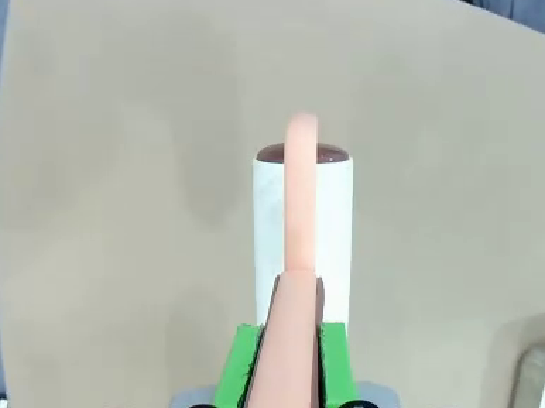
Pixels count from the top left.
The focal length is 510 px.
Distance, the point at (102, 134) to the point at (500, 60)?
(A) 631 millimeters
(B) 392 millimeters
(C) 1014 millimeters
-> (B)
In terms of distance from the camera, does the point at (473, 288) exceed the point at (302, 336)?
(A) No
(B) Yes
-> (B)
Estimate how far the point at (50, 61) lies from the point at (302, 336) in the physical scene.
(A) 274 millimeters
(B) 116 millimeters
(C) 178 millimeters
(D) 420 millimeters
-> (A)
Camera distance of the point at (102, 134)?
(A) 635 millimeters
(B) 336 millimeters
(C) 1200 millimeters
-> (B)
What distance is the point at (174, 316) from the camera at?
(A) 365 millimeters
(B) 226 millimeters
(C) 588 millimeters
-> (A)
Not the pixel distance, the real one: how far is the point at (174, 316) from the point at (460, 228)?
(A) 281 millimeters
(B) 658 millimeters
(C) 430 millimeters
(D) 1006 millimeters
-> (A)
